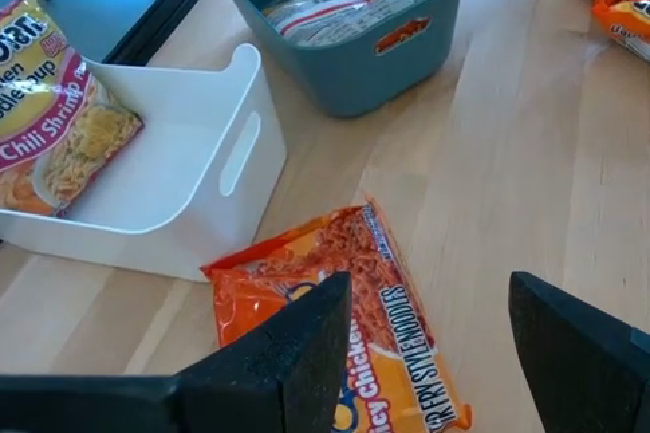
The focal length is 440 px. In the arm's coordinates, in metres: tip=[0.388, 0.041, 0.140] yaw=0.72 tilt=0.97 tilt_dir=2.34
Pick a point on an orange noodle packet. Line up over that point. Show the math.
Orange noodle packet: at (387, 363)
Going straight down, the gripper lands at: (431, 393)
Gap right in the image ≈ -0.020 m
Gap up in the image ≈ 0.014 m
Image right, in the arm's axes = (cos(yaw), sin(yaw)) = (cos(0.72), sin(0.72)) = (0.752, 0.659)
Image up, in the arm's axes = (-sin(yaw), cos(yaw)) = (-0.659, 0.752)
Move = gap right * image right + gap up * image up = -0.020 * (0.752, 0.659) + 0.014 * (-0.659, 0.752) = (-0.024, -0.003) m
New position = tip + move = (0.388, 0.041) + (-0.024, -0.003) = (0.364, 0.038) m
Length of the move = sqrt((-0.024)^2 + (-0.003)^2) = 0.024 m
Lined up to begin with (within 0.02 m)? 0.024 >= 0.02, so no
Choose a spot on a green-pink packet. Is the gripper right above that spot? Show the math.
Green-pink packet: at (36, 114)
Going straight down, the gripper lands at: (431, 393)
Gap right in the image ≈ -0.241 m
Gap up in the image ≈ 0.165 m
Image right, in the arm's axes = (cos(yaw), sin(yaw)) = (cos(0.72), sin(0.72)) = (0.752, 0.659)
Image up, in the arm's axes = (-sin(yaw), cos(yaw)) = (-0.659, 0.752)
Move = gap right * image right + gap up * image up = -0.241 * (0.752, 0.659) + 0.165 * (-0.659, 0.752) = (-0.290, -0.035) m
New position = tip + move = (0.388, 0.041) + (-0.290, -0.035) = (0.098, 0.006) m
Length of the move = sqrt((-0.290)^2 + (-0.035)^2) = 0.292 m
Lined up (within 0.02 m)? 0.292 >= 0.02, so no
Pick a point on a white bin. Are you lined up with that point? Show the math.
White bin: at (157, 168)
Going straight down, the gripper lands at: (431, 393)
Gap right in the image ≈ -0.199 m
Gap up in the image ≈ 0.175 m
Image right, in the arm's axes = (cos(yaw), sin(yaw)) = (cos(0.72), sin(0.72)) = (0.752, 0.659)
Image up, in the arm's axes = (-sin(yaw), cos(yaw)) = (-0.659, 0.752)
Move = gap right * image right + gap up * image up = -0.199 * (0.752, 0.659) + 0.175 * (-0.659, 0.752) = (-0.265, 0.000) m
New position = tip + move = (0.388, 0.041) + (-0.265, 0.000) = (0.123, 0.041) m
Length of the move = sqrt((-0.265)^2 + 0.000^2) = 0.265 m
Lined up (within 0.02 m)? 0.265 >= 0.02, so no
